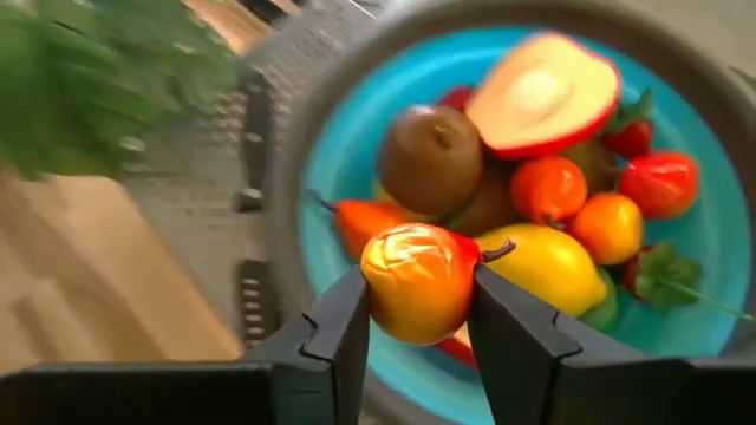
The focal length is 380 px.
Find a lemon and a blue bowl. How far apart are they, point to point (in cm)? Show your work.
Lemon: at (542, 270), depth ~ 15.1 cm
Blue bowl: at (323, 255), depth ~ 16.1 cm
Gap in the image plane ~ 8.8 cm
Depth gap = 16.1 - 15.1 = 1.0 cm
Total distance = sqrt(gap in the image plane**2 + depth gap**2) = sqrt(8.8**2 + 1.0**2) = 8.9 cm
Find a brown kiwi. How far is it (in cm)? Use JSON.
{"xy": [431, 159], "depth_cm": 16.0}
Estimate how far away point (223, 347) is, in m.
0.343
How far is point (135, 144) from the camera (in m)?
0.246
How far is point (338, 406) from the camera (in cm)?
6.4
